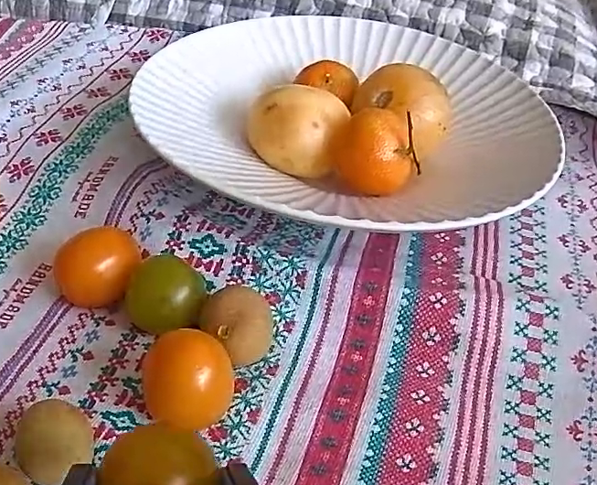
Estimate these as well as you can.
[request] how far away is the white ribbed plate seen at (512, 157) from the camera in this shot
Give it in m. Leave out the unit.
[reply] 0.317
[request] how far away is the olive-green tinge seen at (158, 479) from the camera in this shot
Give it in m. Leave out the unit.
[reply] 0.126
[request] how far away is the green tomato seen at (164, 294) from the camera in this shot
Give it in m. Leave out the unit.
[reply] 0.244
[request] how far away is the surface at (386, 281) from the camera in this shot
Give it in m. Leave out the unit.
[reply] 0.266
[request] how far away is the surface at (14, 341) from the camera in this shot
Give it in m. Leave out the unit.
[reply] 0.243
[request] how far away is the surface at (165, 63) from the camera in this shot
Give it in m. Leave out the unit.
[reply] 0.349
